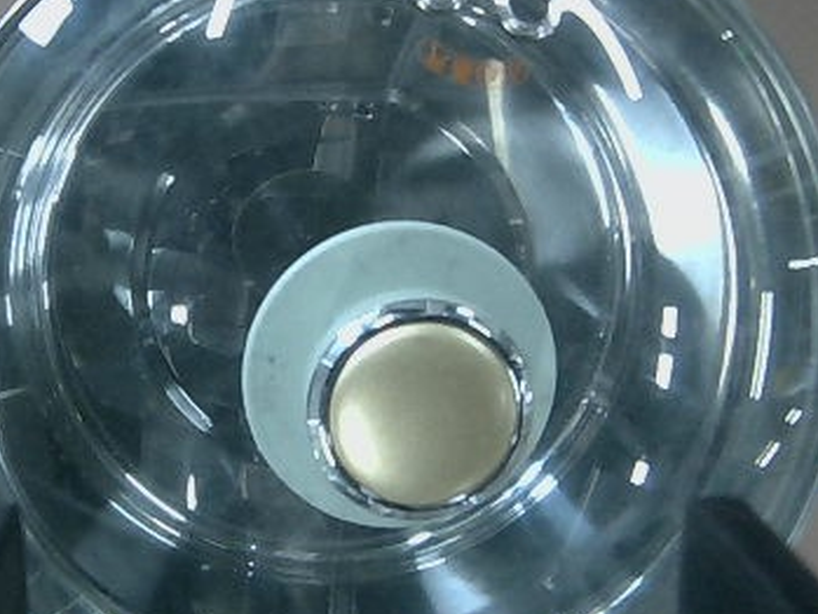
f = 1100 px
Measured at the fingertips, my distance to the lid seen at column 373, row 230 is 8.9 cm.
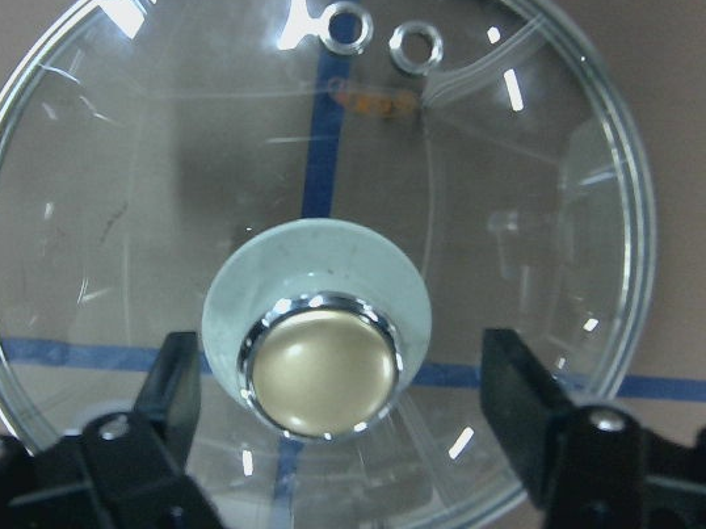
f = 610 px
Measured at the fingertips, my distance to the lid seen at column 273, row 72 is 9.4 cm.
